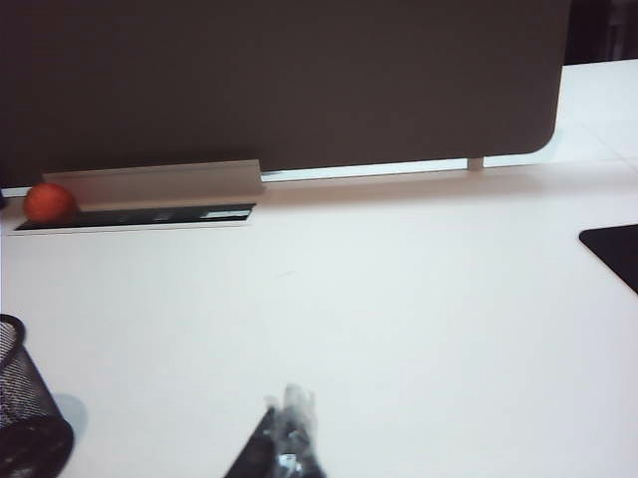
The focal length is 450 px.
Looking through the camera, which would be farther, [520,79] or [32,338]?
[520,79]

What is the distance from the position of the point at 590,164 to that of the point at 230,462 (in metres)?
0.613

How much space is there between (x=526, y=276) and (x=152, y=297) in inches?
14.91

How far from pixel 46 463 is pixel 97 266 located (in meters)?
0.299

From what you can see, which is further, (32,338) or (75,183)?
(75,183)

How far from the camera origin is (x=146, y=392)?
1.173ft

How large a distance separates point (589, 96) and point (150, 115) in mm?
876

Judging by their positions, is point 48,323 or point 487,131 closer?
point 48,323

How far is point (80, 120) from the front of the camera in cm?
71.5

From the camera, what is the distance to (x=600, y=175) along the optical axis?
0.611 metres

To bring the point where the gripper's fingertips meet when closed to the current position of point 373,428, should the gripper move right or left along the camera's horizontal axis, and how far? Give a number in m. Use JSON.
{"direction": "right", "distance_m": 0.041}

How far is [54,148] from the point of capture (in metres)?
0.748

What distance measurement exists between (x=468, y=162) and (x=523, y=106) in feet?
0.354

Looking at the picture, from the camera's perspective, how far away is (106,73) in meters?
0.669

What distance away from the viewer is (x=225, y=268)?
515 mm

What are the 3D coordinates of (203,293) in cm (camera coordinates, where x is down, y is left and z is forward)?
(5.8, 12.6, 47.4)

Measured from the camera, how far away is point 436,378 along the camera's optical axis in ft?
1.101

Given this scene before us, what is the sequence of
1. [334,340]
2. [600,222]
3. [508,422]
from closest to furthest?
[508,422]
[334,340]
[600,222]

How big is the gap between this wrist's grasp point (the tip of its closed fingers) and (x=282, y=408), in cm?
24.8

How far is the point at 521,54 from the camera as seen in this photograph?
1.917 ft

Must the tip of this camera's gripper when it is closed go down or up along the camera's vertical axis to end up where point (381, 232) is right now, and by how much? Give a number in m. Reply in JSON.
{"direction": "up", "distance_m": 0.043}

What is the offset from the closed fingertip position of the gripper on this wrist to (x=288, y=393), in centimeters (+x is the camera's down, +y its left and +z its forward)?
(8.0, 1.8, 24.4)

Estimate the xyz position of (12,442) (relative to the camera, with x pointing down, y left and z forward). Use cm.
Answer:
(13.2, 20.1, 29.1)

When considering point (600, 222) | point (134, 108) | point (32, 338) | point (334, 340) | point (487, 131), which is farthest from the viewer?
point (134, 108)

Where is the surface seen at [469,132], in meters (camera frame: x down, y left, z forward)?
(-0.149, -0.205, 0.646)

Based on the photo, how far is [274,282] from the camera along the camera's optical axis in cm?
47.7

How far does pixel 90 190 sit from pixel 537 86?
0.686 metres
